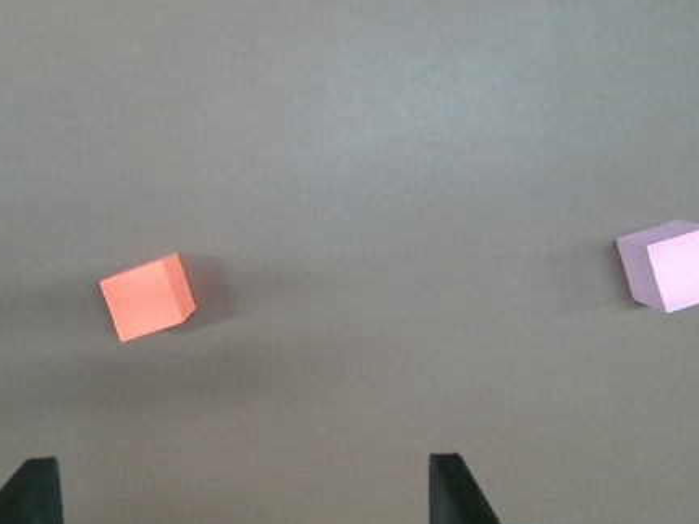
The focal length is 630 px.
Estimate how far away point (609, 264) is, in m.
0.590
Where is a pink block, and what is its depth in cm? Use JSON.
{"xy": [675, 264], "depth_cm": 52.8}
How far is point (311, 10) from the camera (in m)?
0.585
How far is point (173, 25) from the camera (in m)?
0.594
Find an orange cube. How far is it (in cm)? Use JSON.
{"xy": [149, 298], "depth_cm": 56.1}
